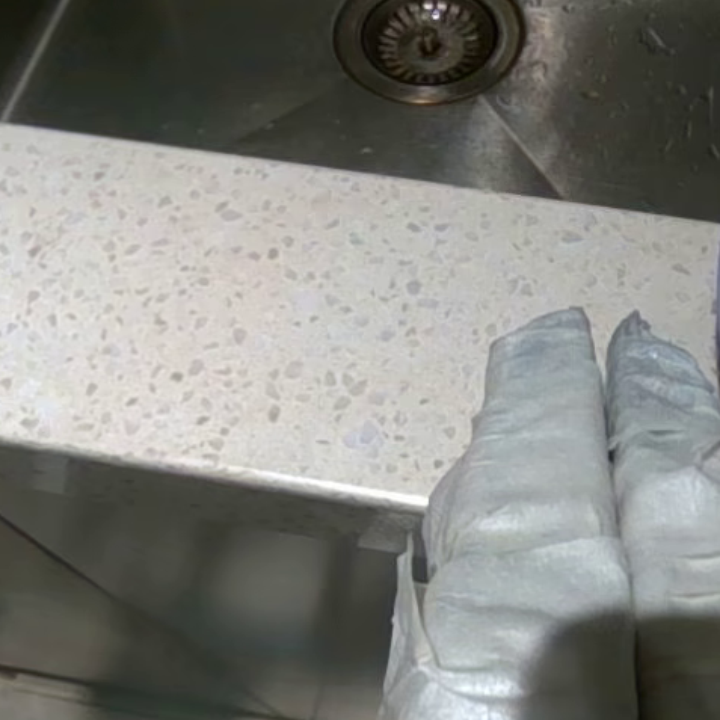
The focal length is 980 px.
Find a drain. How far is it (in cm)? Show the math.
Location: (426, 20)
Edges: (335, 33), (521, 33)
Span in pixels = 521 − 335 = 186 px
Physical span ≈ 11.4 cm
Depth = focal length × physical span ÷ span in pixels = 980 × 11.4 ÷ 186 = 60.1 cm
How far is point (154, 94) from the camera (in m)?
0.576
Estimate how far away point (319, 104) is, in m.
0.576
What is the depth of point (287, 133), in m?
0.568
